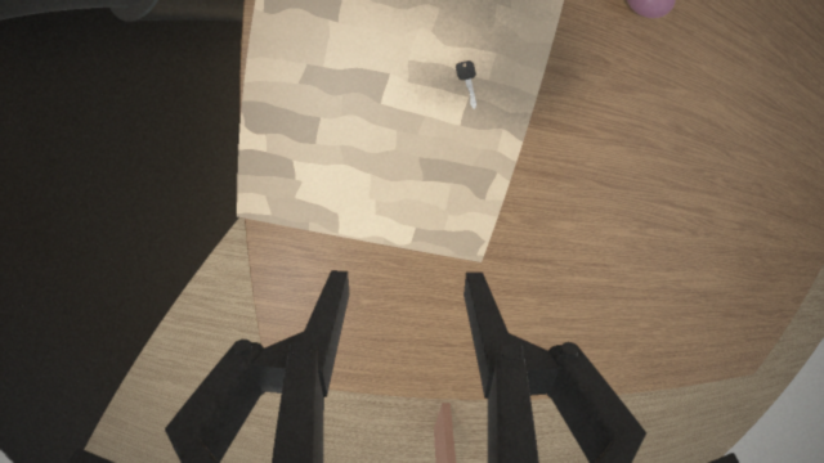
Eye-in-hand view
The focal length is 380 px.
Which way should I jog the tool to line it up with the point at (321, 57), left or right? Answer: Looks like left.
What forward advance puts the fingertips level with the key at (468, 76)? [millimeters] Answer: About 283 mm along the axis.
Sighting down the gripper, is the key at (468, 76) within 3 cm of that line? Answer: No
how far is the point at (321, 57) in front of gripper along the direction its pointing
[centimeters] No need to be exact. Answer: Close to 28 cm.
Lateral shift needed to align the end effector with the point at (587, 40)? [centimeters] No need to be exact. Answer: For the point at (587, 40): 19 cm right.
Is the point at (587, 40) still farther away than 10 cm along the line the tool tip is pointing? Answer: Yes
